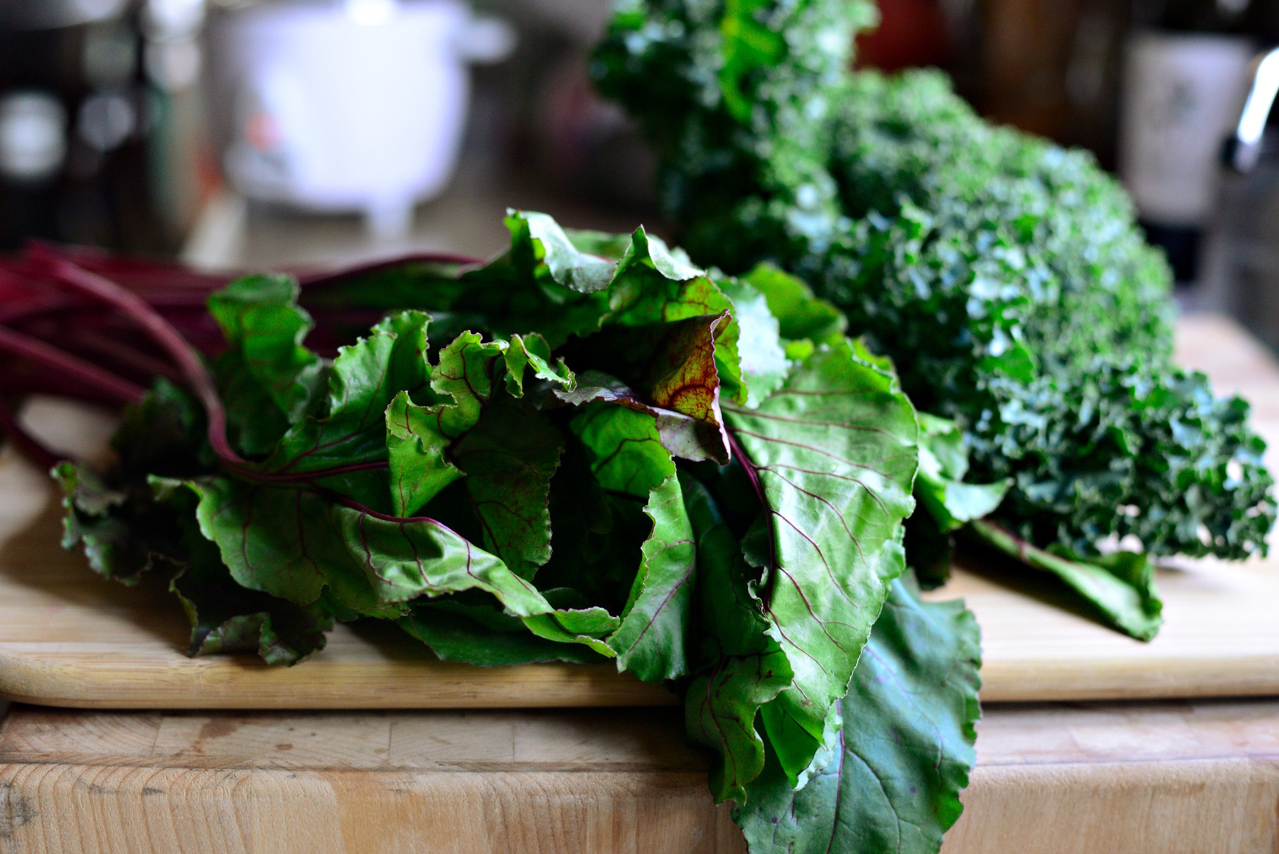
the leaf stem at pixel (188, 370) z-depth (cm) = 56.7
the spot at (745, 139) depth estimate (cm) = 67.5
range the leafy green vegetable at pixel (825, 526) to the leaf stem at pixel (188, 370) (cm) = 25.8
viewer distance to the leafy green vegetable at pixel (825, 526) (cm) = 44.0
camera-nearest of the glossy green leaf at pixel (729, 655) and the spot at (782, 63) = glossy green leaf at pixel (729, 655)
real distance the spot at (745, 139) to the glossy green leaf at pixel (729, 655) (cm) = 30.7
front-most of the spot at (45, 515), the spot at (904, 629) = spot at (904, 629)
